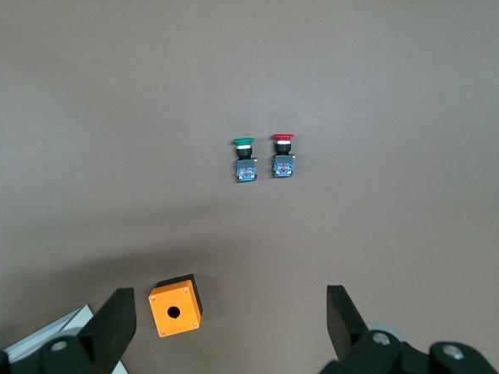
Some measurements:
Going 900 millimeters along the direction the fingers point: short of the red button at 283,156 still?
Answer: Nope.
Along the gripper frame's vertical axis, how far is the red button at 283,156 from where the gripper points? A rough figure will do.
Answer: It's 4 centimeters up in the gripper's frame.
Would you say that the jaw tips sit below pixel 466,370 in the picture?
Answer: Nope.
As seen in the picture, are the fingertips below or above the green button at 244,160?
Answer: The fingertips appear below the green button at 244,160 in the picture.
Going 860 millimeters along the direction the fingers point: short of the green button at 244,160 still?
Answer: Nope.
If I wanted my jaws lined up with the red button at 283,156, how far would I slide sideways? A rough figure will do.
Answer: Looks like 7 centimeters right.
